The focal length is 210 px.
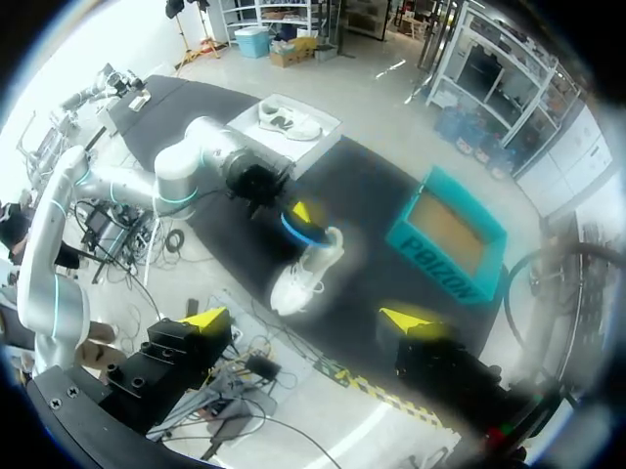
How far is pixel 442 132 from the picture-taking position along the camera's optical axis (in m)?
1.783

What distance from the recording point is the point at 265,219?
2.226ft

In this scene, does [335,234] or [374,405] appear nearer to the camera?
[335,234]

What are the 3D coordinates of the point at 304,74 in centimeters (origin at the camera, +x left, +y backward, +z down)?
(2.5, -225.7, -229.3)

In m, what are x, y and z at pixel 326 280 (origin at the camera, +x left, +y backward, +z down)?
(-0.059, -0.613, 0.133)

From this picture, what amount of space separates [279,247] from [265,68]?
10.497 ft

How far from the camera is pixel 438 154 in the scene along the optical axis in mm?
1770

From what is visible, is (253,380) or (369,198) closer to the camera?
(369,198)

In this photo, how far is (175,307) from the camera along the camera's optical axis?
129.0 cm

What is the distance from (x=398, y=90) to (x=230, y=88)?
7.805 feet

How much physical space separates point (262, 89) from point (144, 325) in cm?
295.3

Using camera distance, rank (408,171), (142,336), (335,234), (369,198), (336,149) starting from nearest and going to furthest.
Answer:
(335,234), (369,198), (336,149), (142,336), (408,171)

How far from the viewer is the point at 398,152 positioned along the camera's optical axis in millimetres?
1776

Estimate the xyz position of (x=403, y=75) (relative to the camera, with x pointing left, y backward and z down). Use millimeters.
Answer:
(-1591, -2329, -2646)

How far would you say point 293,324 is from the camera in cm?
57.1

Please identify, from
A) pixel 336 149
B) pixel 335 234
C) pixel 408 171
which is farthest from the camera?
pixel 408 171

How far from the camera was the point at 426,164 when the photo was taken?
1730 mm

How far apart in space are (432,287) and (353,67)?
3326mm

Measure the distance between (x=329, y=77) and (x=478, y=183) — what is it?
2.351 m

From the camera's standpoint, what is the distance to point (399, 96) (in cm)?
210.5

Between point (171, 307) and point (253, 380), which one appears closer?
point (253, 380)

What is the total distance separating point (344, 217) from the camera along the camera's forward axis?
2.221ft

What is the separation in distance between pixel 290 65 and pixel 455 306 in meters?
3.491
